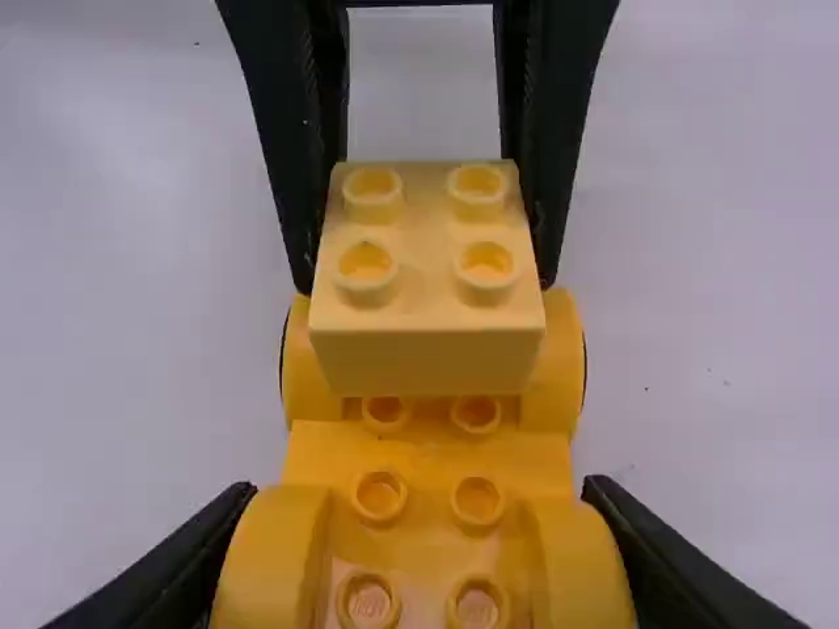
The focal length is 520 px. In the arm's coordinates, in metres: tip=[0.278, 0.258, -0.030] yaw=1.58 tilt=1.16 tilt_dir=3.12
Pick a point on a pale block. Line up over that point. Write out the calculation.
Pale block: at (426, 250)
Where the gripper would land: (424, 508)
Offset right in the image ≈ -0.002 m
Offset up in the image ≈ 0.023 m
Image right, in the arm's axes = (cos(yaw), sin(yaw)) = (cos(1.58), sin(1.58)) = (-0.009, 1.000)
Image up, in the arm's axes = (-sin(yaw), cos(yaw)) = (-1.000, -0.009)
Move = offset right × image right + offset up × image up = -0.002 × (-0.009, 1.000) + 0.023 × (-1.000, -0.009) = (-0.023, -0.002) m
Target = tip + move = (0.278, 0.258) + (-0.023, -0.002) = (0.255, 0.256) m
Distance to move = √((-0.023)² + (-0.002)²) = 0.023 m
Lined up to begin with (within 0.02 m)? 0.023 ≥ 0.02, so no
